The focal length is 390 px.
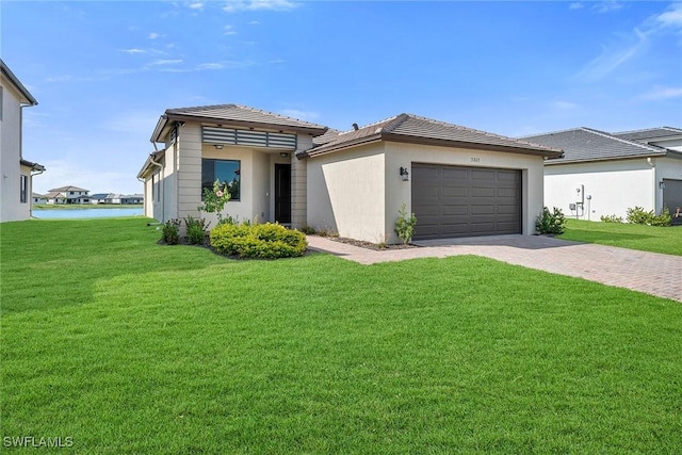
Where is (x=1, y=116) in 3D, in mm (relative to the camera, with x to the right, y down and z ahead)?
(-14389, -4698, 16656)

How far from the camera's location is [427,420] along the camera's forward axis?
2672 mm

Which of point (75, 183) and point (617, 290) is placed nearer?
point (617, 290)

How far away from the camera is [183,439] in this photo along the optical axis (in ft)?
7.93

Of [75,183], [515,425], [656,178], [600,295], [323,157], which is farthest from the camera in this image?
[75,183]

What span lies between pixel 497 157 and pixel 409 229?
4.47m

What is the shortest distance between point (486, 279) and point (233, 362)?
14.6 feet

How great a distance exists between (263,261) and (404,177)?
4820 millimetres

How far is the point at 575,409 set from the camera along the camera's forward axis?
111 inches

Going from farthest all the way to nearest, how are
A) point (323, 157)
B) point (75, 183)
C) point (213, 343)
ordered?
1. point (75, 183)
2. point (323, 157)
3. point (213, 343)

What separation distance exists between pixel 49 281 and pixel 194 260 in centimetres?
252

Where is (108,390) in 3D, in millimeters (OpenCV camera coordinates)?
(-1757, 1230, 2965)

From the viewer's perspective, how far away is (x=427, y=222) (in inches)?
460

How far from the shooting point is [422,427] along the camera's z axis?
2.59 metres

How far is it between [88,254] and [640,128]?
109 feet

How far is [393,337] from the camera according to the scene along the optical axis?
4133 mm

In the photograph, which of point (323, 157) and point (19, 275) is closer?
point (19, 275)

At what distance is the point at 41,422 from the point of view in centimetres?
256

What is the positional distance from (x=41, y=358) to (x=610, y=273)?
28.4ft

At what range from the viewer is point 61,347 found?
3705 mm

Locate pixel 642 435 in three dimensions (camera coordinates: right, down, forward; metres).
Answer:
(1.94, 1.34, 2.54)

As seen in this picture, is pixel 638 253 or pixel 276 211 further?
pixel 276 211

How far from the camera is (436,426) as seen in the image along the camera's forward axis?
2.60 metres
